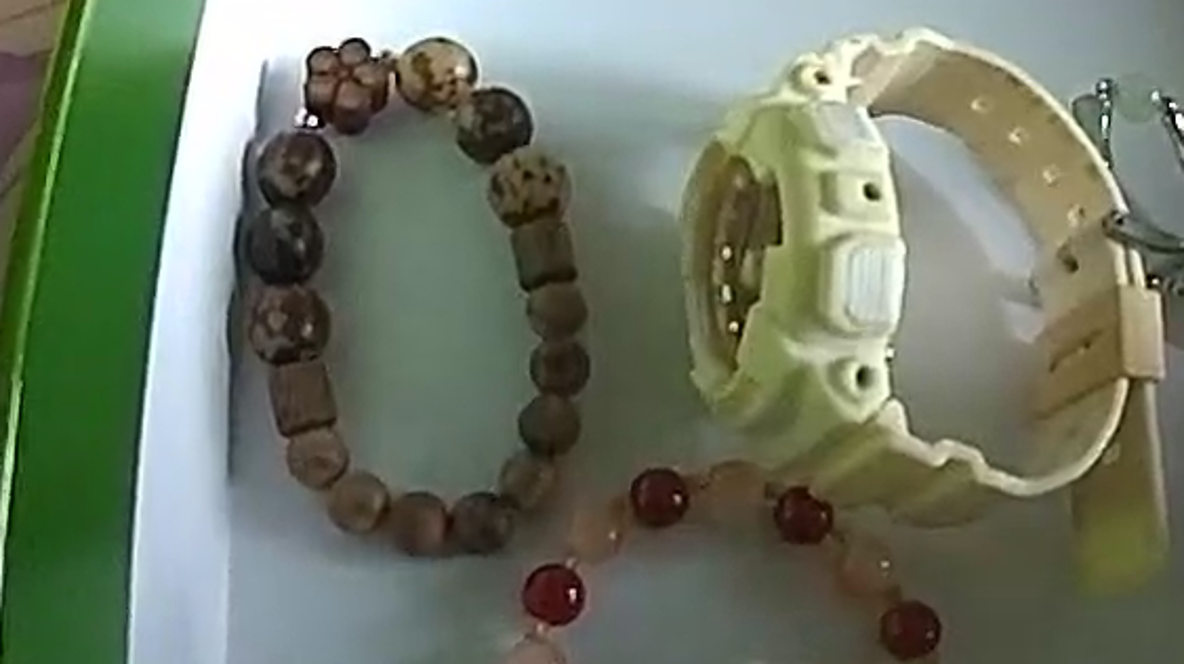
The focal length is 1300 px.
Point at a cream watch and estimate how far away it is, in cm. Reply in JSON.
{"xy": [793, 238], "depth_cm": 14.2}
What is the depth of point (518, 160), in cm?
17.4
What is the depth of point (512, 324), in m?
0.17
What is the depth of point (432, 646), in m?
0.16
